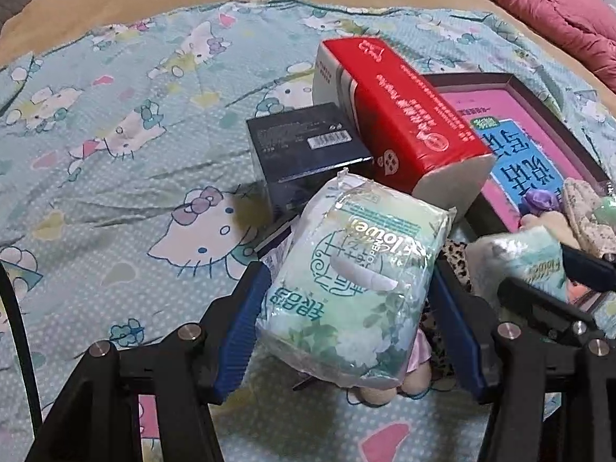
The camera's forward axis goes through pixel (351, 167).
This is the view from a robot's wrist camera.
What are the coordinates, in m, of the purple scrunchie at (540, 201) in a camera-centered frame with axes x right, y down, z forward? (0.179, 0.017, 0.269)
camera frame is x right, y down, z forward. where is the small wipes pack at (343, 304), in m? (-0.002, 0.039, 0.100)
